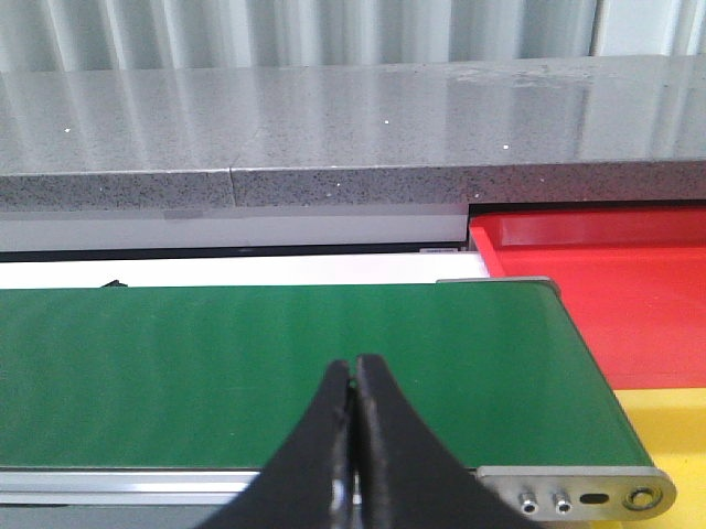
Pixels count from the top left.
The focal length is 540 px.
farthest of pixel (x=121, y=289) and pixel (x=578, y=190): Pixel (x=578, y=190)
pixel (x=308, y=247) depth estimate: 21.7 in
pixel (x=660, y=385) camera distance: 12.7 in
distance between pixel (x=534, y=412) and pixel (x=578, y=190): 12.0 in
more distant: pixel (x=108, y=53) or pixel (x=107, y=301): Pixel (x=108, y=53)
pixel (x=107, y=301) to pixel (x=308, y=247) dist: 9.2 in
